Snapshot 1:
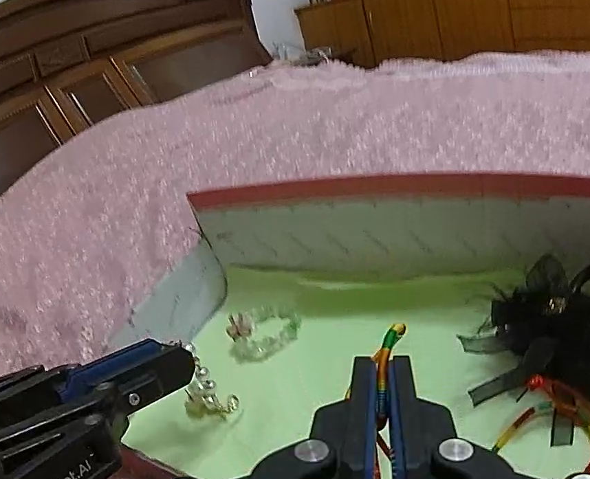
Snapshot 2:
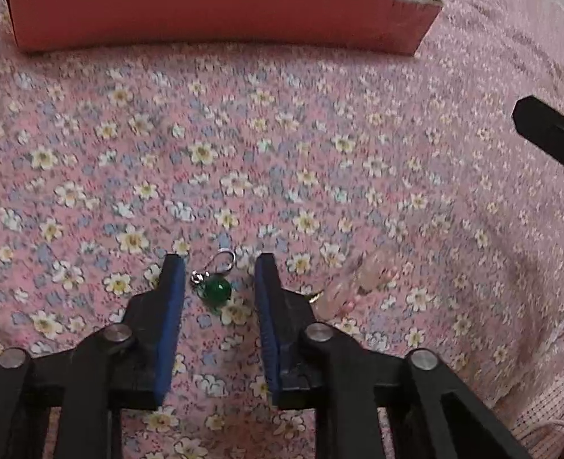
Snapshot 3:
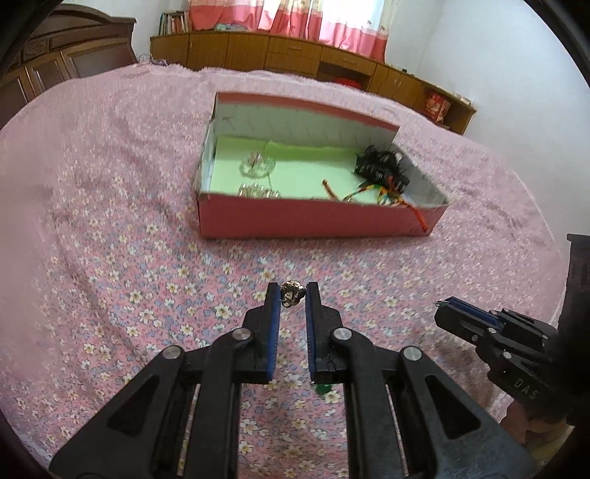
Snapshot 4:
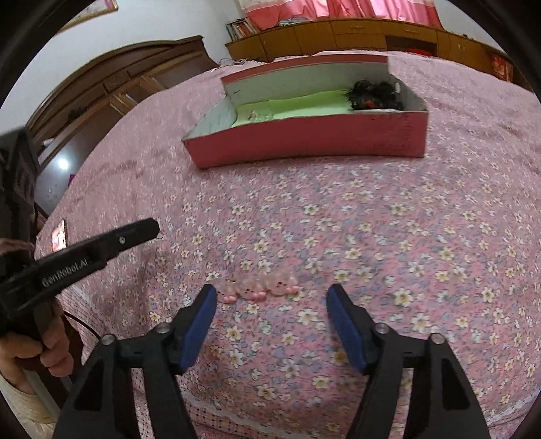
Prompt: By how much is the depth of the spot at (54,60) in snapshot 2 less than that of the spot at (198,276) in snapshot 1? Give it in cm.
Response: 16.6 cm

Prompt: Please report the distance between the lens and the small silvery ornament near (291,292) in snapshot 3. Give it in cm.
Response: 12.0 cm

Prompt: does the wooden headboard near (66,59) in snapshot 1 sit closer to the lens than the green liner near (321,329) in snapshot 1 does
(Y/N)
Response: N

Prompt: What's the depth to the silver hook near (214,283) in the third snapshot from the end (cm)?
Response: 12.2 cm

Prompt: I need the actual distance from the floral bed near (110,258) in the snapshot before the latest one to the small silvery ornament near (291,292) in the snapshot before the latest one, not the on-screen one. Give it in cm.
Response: 15.0 cm

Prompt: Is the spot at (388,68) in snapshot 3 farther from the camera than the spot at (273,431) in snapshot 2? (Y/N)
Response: Y

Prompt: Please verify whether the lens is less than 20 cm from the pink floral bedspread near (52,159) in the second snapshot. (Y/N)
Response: Y

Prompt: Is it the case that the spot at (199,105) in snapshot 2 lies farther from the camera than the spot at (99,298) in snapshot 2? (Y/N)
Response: Y

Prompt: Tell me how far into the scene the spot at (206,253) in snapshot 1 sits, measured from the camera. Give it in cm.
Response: 29.9 cm

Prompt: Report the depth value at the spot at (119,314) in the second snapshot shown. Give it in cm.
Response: 10.8 cm

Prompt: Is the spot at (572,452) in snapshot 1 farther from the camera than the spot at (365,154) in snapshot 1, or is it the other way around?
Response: the spot at (365,154) in snapshot 1

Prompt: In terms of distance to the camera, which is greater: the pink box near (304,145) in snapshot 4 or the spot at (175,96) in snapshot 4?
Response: the spot at (175,96) in snapshot 4

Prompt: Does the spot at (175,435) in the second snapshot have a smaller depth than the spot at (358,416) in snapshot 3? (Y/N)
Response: N

